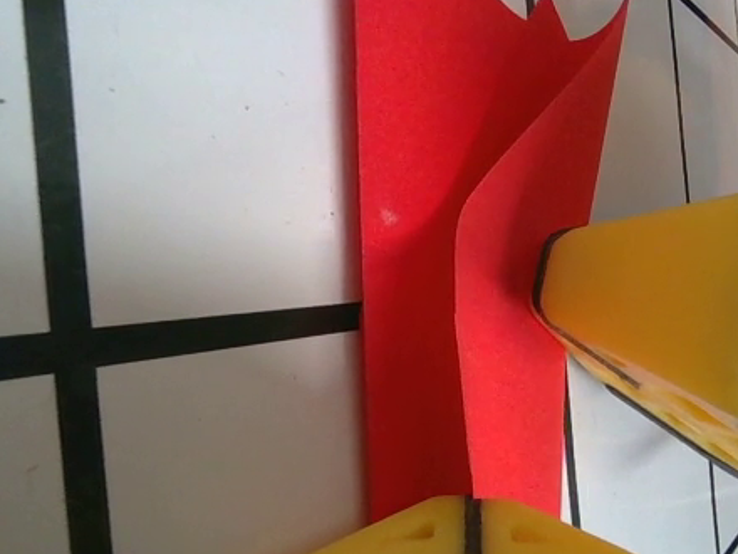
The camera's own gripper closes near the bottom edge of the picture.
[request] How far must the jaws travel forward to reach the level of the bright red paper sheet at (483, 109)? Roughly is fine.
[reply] 53 millimetres
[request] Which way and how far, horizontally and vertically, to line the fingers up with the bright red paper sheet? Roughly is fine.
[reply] 2 millimetres right, 48 millimetres up
